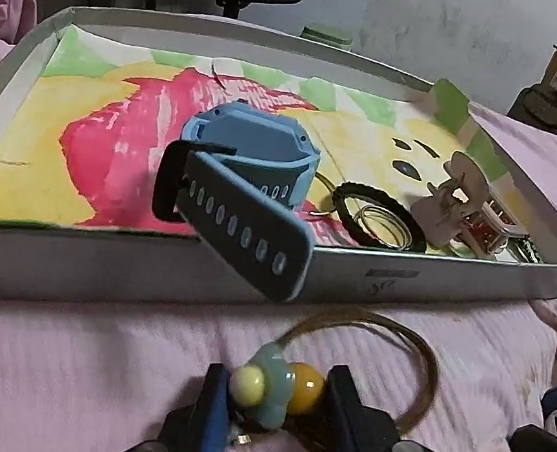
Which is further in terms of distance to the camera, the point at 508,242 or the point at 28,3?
the point at 28,3

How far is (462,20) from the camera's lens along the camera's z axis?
1.935 m

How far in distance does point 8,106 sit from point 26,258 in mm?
121

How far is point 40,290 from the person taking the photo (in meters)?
0.105

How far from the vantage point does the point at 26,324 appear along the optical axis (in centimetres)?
10.1

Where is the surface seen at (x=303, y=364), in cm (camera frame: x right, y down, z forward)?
(0.7, 4.0, 11.0)

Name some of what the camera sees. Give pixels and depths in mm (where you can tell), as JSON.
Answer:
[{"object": "blue watch", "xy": [246, 169]}, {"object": "hair tie", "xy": [277, 387]}, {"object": "painted sheet", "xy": [77, 149], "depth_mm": 172}, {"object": "black toothed ring", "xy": [374, 214]}, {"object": "shallow grey tray", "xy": [91, 272], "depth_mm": 105}]

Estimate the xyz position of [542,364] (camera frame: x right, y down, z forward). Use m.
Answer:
(0.130, 0.063, 0.155)

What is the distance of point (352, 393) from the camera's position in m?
0.097

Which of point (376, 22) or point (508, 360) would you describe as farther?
point (376, 22)

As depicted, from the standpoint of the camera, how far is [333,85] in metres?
0.338

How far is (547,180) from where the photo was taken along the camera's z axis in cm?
39.7

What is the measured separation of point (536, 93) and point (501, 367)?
5.326 ft

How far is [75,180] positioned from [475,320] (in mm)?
190

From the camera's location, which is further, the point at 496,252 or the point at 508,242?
the point at 508,242

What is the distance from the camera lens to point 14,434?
7.4cm

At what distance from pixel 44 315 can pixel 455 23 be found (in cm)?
248.1

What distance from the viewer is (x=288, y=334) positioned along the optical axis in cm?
12.5
